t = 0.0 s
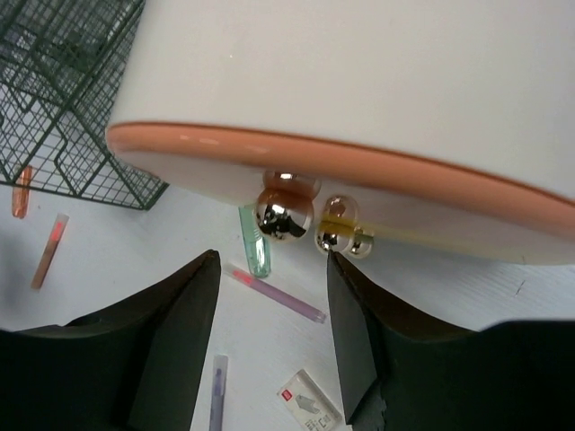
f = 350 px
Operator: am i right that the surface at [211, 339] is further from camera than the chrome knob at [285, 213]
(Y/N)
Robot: Y
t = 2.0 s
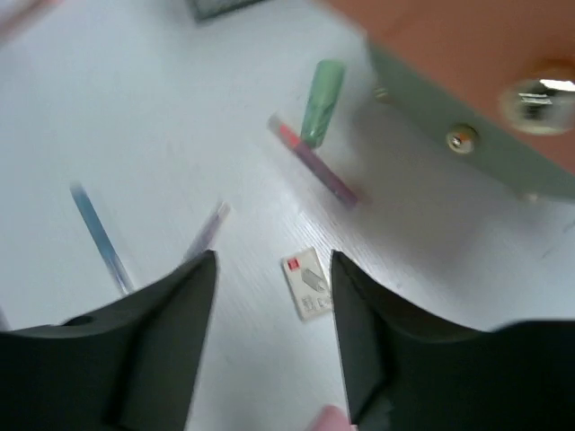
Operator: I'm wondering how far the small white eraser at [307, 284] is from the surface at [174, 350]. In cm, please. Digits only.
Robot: 21.4
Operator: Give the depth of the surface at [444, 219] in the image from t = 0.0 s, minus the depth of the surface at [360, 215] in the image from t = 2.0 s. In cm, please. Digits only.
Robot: -20.4
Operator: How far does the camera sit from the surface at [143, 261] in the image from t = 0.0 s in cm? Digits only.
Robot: 43.3
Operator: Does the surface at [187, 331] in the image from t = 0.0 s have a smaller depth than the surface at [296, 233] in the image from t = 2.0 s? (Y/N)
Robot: Y
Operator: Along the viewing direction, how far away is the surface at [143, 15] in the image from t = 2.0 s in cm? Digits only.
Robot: 37.1
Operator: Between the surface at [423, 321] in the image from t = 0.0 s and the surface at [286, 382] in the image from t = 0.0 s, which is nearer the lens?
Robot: surface at [423, 321] in the image from t = 0.0 s
